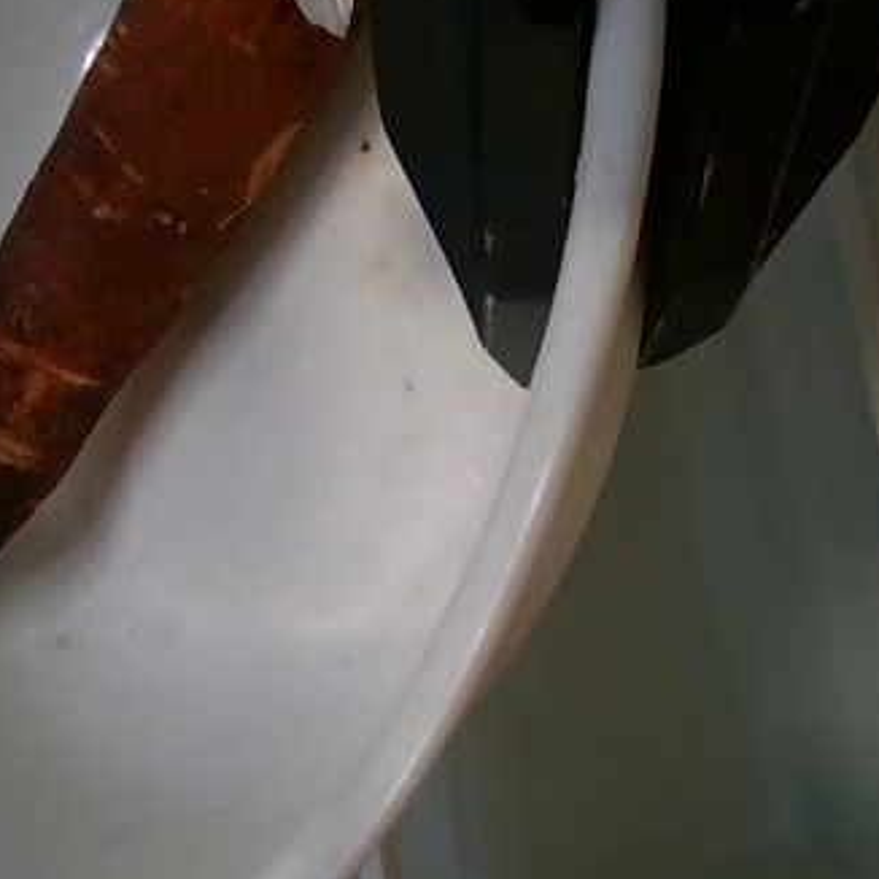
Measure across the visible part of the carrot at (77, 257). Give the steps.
Physical size ≈ 2.1 cm
Opposite edges: (12, 223), (179, 310)
Apparent size = √((179 − 12)² + (310 − 223)²) = 188 px
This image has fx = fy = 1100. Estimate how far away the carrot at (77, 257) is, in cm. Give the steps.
Distance = focal length × physical size ÷ apparent size = 1100 × 2.1 ÷ 188 = 12.3 cm
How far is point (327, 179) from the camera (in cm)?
13.0
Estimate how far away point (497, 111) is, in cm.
6.6
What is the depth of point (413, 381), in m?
0.123
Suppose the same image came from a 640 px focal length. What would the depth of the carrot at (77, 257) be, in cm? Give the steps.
Distance = focal length × physical size ÷ apparent size = 640 × 2.1 ÷ 188 = 7.1 cm
